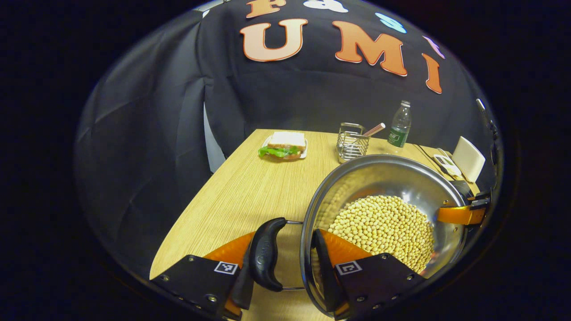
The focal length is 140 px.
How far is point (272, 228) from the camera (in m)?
0.12
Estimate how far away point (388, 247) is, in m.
0.12
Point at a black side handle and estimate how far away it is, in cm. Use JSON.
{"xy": [264, 245], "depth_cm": 9.1}
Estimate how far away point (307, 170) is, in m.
0.36
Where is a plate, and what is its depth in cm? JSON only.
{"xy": [304, 154], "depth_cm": 40.2}
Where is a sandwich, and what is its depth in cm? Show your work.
Position in the image: (286, 146)
Opposite edges: (267, 144), (306, 146)
Apparent size = √((306 - 267)² + (146 - 144)²) = 39 px
True size ≈ 10.6 cm
Depth = focal length × true size / apparent size = 140 × 10.6 / 39 = 38.1 cm
